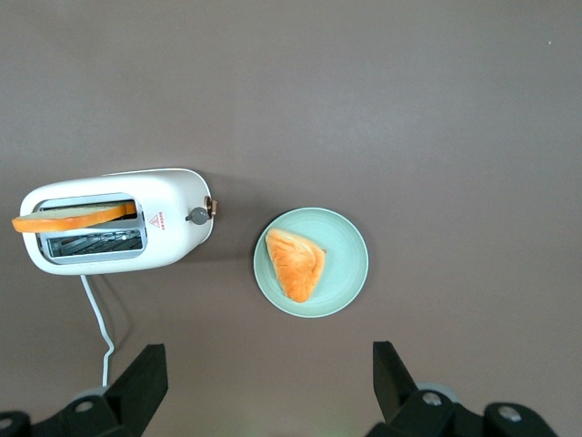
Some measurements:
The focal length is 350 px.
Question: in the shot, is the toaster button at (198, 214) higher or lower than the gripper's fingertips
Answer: higher

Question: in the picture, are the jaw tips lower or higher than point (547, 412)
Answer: higher

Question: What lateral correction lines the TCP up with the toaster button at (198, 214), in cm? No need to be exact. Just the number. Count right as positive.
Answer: -12

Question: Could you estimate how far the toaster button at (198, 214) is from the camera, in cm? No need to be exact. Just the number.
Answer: 48

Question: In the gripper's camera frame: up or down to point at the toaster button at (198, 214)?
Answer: up

